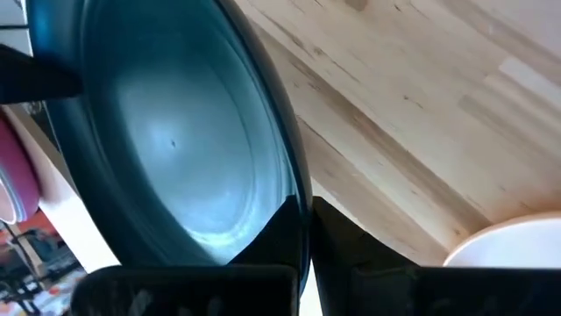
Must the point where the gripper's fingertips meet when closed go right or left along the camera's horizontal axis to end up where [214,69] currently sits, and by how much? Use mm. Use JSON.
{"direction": "left", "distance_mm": 40}

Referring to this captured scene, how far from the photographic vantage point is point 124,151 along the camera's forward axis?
191mm

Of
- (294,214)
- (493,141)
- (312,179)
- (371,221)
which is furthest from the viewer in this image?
(312,179)

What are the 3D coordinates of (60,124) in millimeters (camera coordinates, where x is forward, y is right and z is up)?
(189, -149, 24)

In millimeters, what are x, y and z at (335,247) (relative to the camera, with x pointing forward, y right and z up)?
(69, 13, -21)

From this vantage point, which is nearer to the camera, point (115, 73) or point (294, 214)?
point (294, 214)

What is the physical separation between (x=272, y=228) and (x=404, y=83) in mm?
178

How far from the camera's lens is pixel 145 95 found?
0.535 ft

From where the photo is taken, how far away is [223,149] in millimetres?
141

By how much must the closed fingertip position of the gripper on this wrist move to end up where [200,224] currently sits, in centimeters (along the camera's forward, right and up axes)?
(6.1, -6.0, -1.9)

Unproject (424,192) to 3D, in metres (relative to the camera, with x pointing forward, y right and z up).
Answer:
(0.230, 0.116, -0.026)

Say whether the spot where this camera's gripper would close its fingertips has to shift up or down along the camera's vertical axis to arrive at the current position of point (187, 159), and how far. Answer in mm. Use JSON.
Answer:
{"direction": "up", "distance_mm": 20}

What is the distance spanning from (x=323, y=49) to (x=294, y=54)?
0.029 metres

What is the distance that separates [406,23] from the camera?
19.4 cm

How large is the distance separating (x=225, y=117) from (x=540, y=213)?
21.5cm

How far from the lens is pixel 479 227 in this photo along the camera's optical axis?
0.215 metres

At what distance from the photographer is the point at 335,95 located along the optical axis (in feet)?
0.806

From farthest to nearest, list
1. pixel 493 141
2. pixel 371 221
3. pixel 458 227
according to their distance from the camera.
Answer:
pixel 371 221 > pixel 458 227 > pixel 493 141

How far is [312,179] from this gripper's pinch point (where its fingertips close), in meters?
0.186

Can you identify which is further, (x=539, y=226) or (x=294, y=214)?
(x=539, y=226)

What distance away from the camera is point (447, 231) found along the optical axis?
0.757 feet

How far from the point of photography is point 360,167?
25.7cm

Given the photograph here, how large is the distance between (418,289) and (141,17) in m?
0.160

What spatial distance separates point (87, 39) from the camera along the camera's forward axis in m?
0.168

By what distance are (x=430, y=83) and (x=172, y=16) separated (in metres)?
0.171

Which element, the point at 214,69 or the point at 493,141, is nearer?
the point at 214,69

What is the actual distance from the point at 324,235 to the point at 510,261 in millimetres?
212
